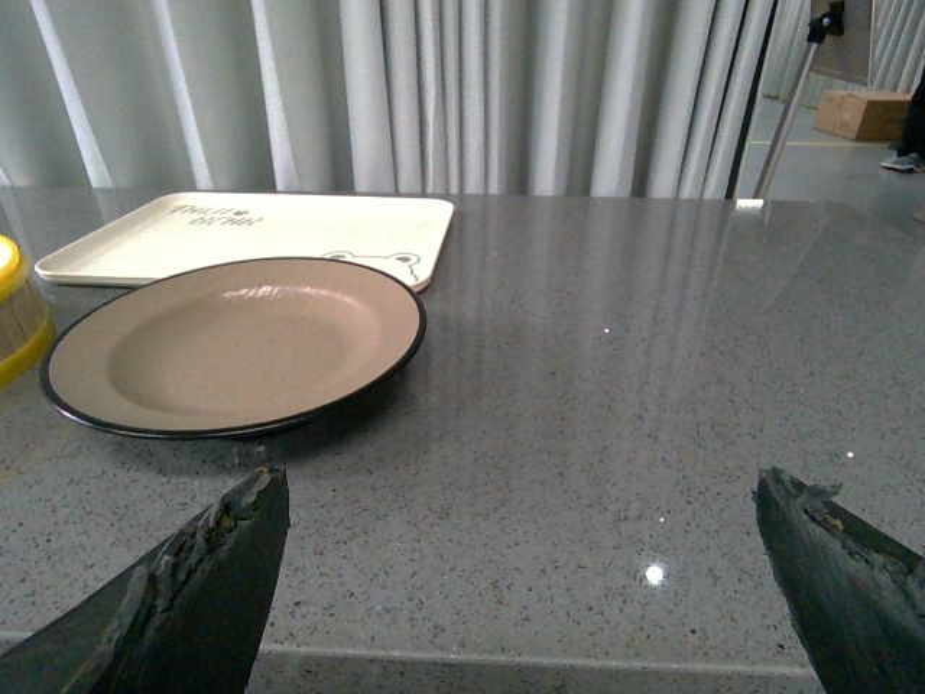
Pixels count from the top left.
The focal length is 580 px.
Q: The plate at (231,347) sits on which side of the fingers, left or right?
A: left
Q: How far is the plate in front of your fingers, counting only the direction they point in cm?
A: about 26.6 cm
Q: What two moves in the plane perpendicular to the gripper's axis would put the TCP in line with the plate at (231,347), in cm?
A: left: 16.7 cm and down: 12.3 cm
